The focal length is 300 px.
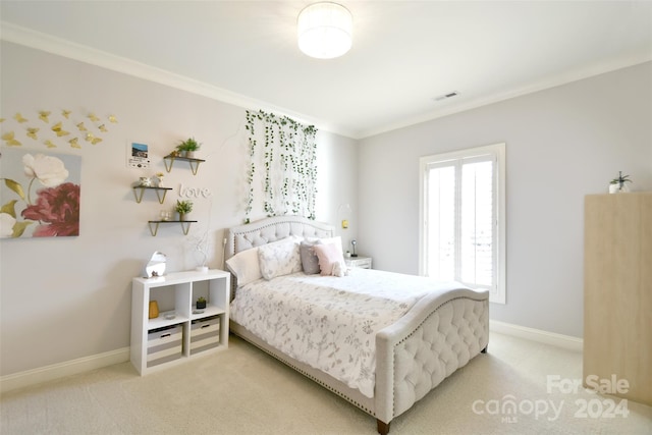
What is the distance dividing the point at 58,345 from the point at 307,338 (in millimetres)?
2055

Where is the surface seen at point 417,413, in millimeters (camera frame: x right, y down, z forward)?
(617, 1323, 2035)

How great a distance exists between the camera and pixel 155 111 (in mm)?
2961

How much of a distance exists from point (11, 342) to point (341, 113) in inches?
157

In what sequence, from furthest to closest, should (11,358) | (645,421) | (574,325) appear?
1. (574,325)
2. (11,358)
3. (645,421)

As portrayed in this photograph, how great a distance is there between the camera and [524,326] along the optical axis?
3.28 metres

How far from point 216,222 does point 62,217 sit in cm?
130

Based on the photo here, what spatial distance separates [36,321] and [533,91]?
509cm

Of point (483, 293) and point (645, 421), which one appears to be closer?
point (645, 421)

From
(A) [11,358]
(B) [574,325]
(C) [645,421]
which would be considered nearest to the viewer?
(C) [645,421]

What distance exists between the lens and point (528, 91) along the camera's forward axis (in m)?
3.25

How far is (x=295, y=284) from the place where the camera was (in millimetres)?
2922

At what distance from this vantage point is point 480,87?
3.28 meters

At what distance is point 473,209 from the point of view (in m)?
3.66

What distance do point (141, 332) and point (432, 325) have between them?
2368 mm

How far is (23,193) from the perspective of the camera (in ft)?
7.56

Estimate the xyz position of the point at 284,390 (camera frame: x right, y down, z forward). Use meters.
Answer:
(-0.32, 1.32, 2.30)

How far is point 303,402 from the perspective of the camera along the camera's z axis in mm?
2145

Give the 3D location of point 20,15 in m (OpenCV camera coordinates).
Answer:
(-2.20, -1.45, 2.17)

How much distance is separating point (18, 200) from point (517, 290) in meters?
4.67

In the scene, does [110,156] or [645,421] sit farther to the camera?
[110,156]

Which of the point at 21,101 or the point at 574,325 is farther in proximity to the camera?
the point at 574,325

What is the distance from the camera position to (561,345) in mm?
3010
